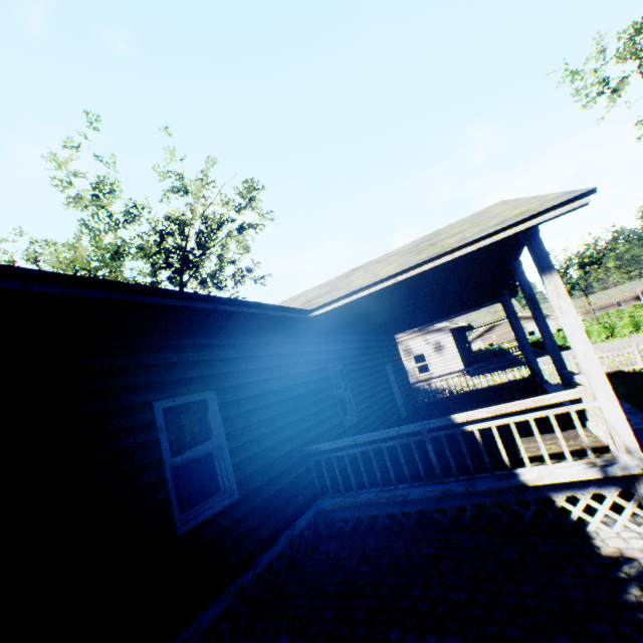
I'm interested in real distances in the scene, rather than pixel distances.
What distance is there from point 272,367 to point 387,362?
25.7 feet

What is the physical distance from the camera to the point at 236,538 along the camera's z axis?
4.42m

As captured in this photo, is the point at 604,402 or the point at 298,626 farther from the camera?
the point at 604,402

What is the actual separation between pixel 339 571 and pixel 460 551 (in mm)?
1809

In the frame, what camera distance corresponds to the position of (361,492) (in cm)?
584

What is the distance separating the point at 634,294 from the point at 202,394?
332 ft

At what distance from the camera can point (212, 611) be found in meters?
3.70

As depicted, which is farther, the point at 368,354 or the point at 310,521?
the point at 368,354

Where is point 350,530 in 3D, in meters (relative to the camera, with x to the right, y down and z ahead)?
(0.53, 3.88, 5.96)

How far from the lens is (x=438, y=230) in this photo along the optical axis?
32.9 feet

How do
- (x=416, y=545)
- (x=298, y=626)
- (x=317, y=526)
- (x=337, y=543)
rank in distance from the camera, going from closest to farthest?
(x=298, y=626) → (x=416, y=545) → (x=337, y=543) → (x=317, y=526)

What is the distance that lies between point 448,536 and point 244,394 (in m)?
3.92

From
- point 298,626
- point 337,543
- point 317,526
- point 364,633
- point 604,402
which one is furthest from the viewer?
point 317,526

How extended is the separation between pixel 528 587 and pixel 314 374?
5179mm

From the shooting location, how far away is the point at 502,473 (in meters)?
4.85

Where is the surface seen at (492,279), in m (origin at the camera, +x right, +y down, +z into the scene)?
(4.54, -1.10, 8.52)

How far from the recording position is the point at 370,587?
14.1 feet

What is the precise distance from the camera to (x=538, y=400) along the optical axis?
468 centimetres

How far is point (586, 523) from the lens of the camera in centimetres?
454

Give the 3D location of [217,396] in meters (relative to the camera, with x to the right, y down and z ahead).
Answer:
(-1.61, 1.16, 4.99)

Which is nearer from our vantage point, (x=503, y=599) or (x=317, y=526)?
(x=503, y=599)

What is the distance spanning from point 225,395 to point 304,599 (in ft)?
9.99

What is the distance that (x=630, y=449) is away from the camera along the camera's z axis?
13.7ft
